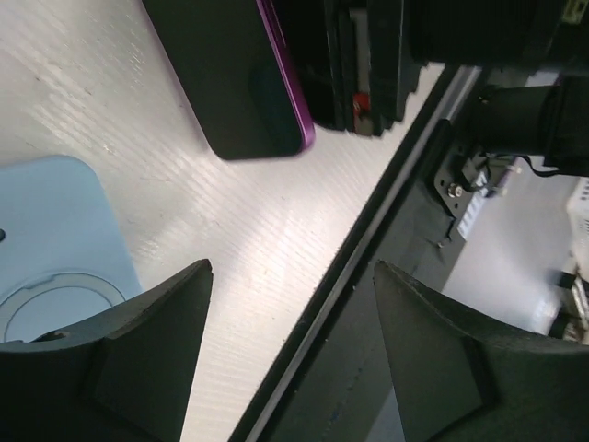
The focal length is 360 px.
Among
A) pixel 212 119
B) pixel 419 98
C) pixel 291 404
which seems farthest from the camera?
pixel 419 98

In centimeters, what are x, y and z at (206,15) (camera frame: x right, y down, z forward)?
(-3.5, -8.3, 14.0)

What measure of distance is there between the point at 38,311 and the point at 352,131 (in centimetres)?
15.5

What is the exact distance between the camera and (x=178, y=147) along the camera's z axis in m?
0.189

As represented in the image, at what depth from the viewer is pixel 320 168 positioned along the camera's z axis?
25.3 centimetres

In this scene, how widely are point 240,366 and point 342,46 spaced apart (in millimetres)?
207

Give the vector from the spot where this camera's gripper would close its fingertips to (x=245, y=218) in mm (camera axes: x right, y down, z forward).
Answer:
(-30, -22, 74)

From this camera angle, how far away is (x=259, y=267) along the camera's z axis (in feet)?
0.781

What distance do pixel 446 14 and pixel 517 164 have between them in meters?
0.406

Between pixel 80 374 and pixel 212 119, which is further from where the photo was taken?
pixel 212 119

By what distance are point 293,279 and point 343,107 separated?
0.479 ft

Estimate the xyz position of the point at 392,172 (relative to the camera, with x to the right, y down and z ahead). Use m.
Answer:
(0.081, -0.046, 0.305)

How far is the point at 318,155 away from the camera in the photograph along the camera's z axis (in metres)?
0.249

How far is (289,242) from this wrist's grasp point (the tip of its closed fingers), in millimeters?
100

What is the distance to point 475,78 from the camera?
0.341 m

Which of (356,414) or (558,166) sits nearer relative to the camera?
(558,166)

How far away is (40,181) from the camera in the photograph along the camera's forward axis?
0.148 metres

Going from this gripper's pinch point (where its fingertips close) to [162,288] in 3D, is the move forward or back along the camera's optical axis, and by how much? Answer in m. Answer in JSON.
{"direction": "back", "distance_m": 0.039}

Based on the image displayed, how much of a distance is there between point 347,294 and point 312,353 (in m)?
0.055

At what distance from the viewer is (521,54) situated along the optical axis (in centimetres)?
10.7

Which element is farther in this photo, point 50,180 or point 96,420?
point 50,180

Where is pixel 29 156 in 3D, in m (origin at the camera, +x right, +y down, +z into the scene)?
(-0.113, -0.030, 0.151)

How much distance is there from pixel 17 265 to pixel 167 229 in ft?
0.220

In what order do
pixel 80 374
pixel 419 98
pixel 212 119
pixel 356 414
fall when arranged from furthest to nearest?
1. pixel 356 414
2. pixel 419 98
3. pixel 212 119
4. pixel 80 374

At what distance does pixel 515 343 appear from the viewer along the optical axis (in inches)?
2.57

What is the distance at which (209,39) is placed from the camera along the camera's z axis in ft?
0.482

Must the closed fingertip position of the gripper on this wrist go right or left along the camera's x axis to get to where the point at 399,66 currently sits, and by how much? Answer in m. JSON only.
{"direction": "right", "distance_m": 0.034}
